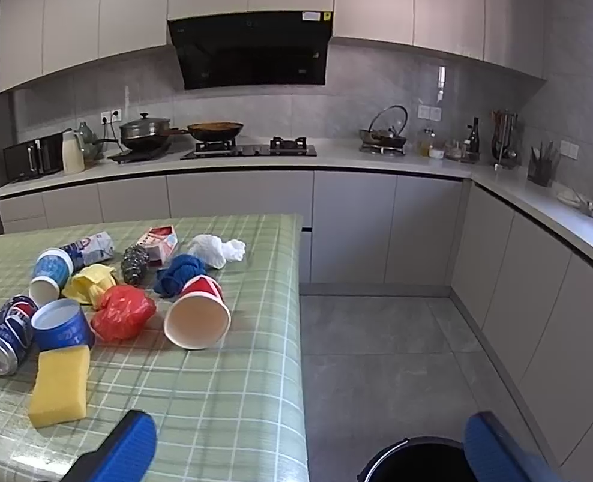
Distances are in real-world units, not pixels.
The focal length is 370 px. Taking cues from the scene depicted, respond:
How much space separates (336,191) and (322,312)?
65.7cm

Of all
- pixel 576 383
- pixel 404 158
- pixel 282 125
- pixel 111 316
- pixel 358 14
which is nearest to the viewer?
pixel 111 316

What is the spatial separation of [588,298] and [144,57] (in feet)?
8.58

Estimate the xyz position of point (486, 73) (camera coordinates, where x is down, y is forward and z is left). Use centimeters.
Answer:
(-119.0, 205.8, -123.9)

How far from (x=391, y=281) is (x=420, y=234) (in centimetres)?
33.1

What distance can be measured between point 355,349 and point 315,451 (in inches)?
24.66

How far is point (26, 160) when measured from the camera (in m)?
1.86

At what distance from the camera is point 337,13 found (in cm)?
168.1

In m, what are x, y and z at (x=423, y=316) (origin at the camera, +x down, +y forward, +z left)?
(0.409, 1.942, -0.715)

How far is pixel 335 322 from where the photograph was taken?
1.88 metres

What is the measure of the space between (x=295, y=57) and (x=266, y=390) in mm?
2029

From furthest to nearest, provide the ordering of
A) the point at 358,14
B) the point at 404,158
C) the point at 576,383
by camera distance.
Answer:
1. the point at 404,158
2. the point at 358,14
3. the point at 576,383

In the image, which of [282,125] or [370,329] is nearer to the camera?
[370,329]

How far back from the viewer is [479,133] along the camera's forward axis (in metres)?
2.23

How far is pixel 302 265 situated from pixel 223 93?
1188mm

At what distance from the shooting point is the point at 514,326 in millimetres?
1366

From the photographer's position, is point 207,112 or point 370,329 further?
point 207,112

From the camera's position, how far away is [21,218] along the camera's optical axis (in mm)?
1869

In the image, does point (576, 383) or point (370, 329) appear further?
point (370, 329)

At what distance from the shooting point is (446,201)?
73.68 inches

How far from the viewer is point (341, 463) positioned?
3.552 feet

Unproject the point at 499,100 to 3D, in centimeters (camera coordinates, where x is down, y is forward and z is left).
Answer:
(-103.1, 212.5, -136.0)

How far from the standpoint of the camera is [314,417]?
4.209ft
